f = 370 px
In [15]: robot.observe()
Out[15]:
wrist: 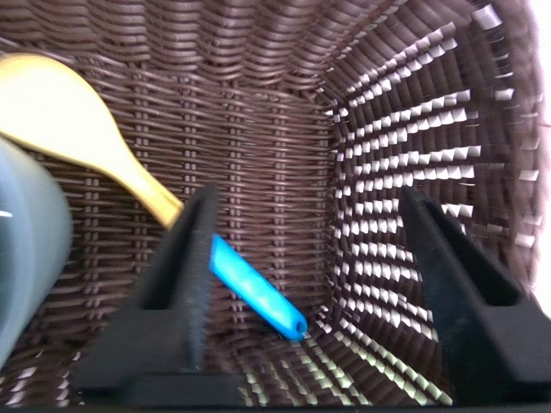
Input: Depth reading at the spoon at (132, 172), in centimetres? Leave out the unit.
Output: 16.8
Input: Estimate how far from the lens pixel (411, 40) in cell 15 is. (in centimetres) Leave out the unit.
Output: 16.1
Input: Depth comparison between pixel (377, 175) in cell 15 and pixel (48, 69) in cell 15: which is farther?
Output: pixel (377, 175) in cell 15
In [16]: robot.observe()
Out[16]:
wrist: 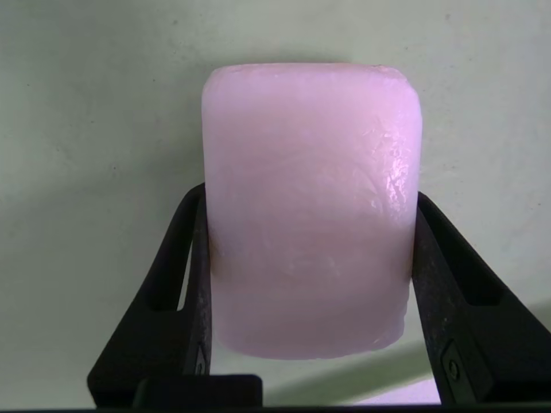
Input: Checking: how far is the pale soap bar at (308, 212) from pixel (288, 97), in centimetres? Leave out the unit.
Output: 3.3
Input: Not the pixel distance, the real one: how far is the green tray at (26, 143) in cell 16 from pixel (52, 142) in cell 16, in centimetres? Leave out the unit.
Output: 0.9
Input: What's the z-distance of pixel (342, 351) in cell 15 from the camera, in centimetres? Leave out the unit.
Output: 18.2
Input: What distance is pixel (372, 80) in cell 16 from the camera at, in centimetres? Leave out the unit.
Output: 10.4
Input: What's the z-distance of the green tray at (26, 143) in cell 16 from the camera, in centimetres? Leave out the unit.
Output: 12.8
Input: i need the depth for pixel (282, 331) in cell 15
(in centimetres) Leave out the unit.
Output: 18.4
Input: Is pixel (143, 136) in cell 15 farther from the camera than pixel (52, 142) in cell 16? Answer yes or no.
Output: yes
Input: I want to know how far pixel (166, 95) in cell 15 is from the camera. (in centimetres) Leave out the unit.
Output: 18.4
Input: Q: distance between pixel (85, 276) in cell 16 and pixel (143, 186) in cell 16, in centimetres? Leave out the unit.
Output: 4.2
